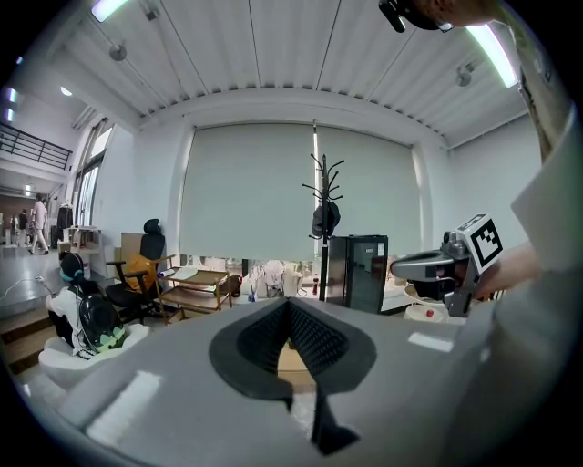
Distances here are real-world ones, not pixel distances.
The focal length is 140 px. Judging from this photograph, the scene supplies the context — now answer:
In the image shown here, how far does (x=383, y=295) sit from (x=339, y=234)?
0.851m

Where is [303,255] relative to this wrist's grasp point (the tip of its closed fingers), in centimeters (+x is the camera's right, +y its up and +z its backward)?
(16.3, -25.1, -153.4)

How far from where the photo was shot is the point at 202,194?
1.601 meters

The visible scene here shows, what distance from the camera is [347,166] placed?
1.699 meters

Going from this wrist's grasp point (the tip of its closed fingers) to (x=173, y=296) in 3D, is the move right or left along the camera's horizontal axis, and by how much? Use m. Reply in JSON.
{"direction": "left", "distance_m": 1.139}

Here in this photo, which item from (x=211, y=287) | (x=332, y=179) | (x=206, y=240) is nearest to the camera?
(x=332, y=179)

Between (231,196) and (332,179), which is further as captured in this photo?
(231,196)

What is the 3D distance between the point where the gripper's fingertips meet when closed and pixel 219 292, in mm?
1478

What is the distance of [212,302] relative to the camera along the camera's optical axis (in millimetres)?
1076

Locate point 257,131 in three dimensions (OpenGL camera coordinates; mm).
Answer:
(-450, 1381, -1655)

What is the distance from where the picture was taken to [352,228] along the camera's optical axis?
5.511 feet

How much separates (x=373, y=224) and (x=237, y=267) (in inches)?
80.60

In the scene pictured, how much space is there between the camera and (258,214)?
1.629 metres

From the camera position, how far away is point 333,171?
5.521 ft

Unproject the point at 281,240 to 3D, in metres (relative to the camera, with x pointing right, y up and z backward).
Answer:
(-0.103, -0.115, -1.635)

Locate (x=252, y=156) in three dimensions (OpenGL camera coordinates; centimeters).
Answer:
(-48.1, 97.2, -164.3)

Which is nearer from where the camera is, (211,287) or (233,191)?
(211,287)

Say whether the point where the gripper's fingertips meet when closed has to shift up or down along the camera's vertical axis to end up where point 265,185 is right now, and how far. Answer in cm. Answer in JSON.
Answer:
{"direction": "up", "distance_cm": 61.1}

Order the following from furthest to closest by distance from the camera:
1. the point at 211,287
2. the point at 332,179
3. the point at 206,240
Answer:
the point at 206,240 > the point at 211,287 > the point at 332,179

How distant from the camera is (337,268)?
1198 millimetres

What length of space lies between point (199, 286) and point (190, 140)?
205.8cm

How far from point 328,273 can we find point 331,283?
11.8 centimetres

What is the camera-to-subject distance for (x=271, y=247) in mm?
1627

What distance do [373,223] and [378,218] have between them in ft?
0.339

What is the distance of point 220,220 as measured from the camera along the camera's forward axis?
1606 millimetres

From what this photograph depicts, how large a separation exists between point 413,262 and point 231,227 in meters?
1.700
